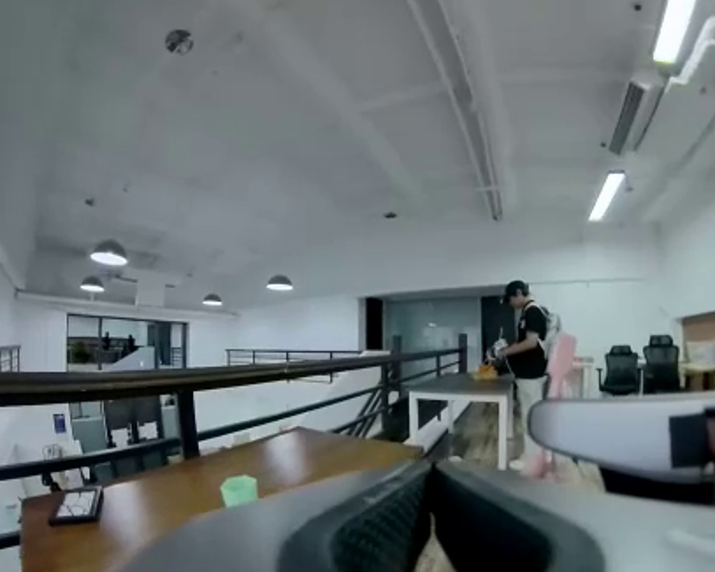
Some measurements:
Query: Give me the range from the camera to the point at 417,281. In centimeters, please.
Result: 503.6 cm.
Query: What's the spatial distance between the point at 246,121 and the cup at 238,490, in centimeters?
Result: 348.3 cm.
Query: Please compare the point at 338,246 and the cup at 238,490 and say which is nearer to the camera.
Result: The cup at 238,490.
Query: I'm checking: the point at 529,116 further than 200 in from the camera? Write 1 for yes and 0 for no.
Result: 0
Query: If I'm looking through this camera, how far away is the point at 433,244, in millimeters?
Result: 4957 mm.
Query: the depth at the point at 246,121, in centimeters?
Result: 286.6 cm.
